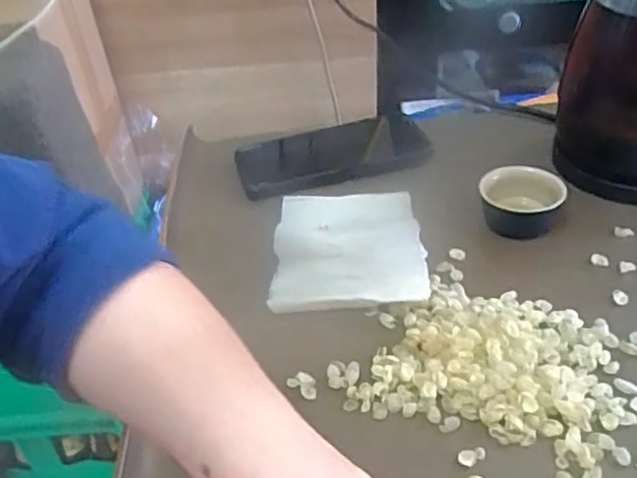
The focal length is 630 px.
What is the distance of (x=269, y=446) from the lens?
22.5cm

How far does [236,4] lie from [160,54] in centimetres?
13.7

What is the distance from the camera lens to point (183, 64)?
93.5cm

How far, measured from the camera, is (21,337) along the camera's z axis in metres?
0.29

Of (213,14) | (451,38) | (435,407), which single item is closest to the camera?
(435,407)

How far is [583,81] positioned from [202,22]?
571mm

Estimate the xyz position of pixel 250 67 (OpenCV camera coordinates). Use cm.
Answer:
(-10.1, -25.3, 93.0)

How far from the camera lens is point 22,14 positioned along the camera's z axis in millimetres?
705

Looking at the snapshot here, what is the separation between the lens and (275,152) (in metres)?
0.56

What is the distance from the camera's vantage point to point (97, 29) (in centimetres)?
88.0

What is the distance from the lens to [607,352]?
359 mm

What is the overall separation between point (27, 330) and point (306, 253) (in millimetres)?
189

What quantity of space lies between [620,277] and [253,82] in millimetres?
659

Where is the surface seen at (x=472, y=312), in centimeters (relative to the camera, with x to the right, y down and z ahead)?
(9.4, 4.5, 38.6)

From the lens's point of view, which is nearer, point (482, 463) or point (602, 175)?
point (482, 463)

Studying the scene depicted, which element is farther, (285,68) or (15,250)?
(285,68)

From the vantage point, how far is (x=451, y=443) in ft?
1.05

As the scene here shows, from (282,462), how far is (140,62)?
82.6 cm

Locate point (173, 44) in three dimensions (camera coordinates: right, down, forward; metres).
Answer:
(-0.211, -0.282, 0.918)

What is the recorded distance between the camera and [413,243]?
0.41 metres

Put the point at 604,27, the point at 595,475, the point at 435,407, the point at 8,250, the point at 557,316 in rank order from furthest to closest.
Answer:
the point at 604,27, the point at 557,316, the point at 435,407, the point at 595,475, the point at 8,250

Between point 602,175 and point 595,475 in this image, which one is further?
point 602,175

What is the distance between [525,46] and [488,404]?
857 millimetres
